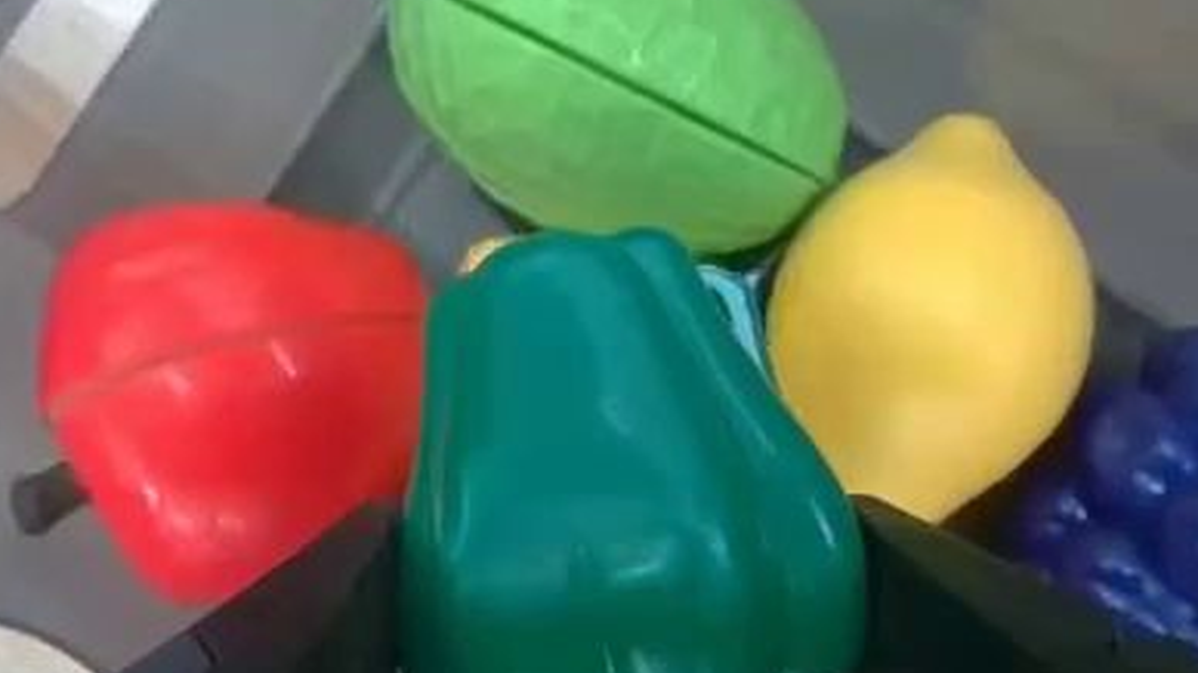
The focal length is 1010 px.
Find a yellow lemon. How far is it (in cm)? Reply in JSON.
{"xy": [930, 313], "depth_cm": 13.1}
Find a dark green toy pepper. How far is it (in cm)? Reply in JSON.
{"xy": [619, 532], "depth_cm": 8.3}
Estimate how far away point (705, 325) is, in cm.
9.8
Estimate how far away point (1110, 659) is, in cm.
6.8
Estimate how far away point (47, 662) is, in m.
0.19
